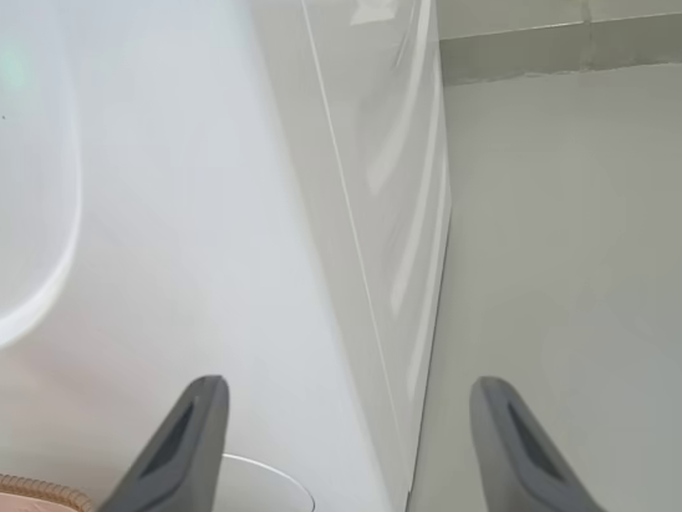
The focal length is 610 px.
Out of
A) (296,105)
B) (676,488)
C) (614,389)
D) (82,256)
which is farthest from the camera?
(614,389)

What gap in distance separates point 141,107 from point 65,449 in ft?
0.971

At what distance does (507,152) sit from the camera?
78.0 centimetres

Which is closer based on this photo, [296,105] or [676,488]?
[296,105]

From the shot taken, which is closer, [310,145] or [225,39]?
[225,39]

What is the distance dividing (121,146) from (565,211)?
55.1 centimetres

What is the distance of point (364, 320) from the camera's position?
1.007 ft

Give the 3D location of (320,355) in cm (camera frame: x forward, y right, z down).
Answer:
(28.2, -0.9, 4.7)

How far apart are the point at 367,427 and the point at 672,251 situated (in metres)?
0.423

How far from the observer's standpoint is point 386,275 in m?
0.356

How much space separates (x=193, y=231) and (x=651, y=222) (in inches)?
21.32

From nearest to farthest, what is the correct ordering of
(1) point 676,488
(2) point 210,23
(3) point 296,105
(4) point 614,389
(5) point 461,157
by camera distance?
(2) point 210,23, (3) point 296,105, (1) point 676,488, (4) point 614,389, (5) point 461,157

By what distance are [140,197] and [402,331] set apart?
214 millimetres

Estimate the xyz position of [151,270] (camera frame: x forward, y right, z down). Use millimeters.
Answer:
(266, -84, 7)

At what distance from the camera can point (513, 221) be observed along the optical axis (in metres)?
0.673

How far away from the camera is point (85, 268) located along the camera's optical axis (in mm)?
275

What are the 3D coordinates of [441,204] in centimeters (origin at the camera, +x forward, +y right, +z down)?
(58.1, 9.5, -4.6)

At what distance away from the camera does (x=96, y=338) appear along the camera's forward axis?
12.20 inches

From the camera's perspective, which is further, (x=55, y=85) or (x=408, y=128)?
(x=408, y=128)

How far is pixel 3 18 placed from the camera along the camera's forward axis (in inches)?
8.56

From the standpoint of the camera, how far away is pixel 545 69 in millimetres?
892

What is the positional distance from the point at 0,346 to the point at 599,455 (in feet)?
1.353

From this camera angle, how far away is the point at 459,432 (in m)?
0.481
